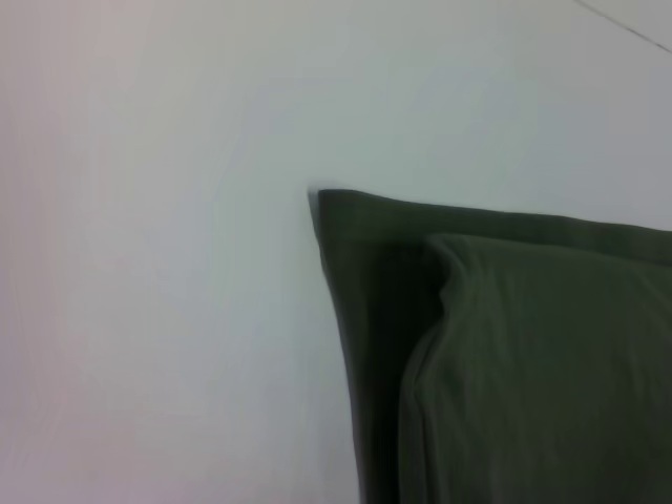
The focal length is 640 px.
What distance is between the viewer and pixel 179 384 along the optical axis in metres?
0.195

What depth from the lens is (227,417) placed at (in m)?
0.200

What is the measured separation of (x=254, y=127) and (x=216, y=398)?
10.1 cm

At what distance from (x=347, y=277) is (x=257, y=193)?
0.148 feet

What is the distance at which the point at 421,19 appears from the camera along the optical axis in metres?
0.310

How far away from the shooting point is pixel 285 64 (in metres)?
0.258

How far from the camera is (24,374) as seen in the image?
17.4 centimetres

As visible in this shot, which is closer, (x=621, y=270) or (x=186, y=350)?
(x=186, y=350)

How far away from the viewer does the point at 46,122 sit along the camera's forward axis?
0.199m

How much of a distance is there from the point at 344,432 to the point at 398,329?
44mm

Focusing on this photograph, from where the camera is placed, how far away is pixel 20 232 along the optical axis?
18.5cm

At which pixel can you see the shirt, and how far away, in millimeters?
(525,368), 263 millimeters

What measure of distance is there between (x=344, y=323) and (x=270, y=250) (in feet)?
0.125

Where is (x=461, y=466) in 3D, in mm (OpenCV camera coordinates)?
(47, 75, 228)

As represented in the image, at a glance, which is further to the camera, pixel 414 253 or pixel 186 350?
pixel 414 253

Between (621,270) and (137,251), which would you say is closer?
(137,251)

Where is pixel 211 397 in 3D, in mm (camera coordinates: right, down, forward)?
(-36, 44, 199)

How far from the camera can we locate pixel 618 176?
13.93 inches
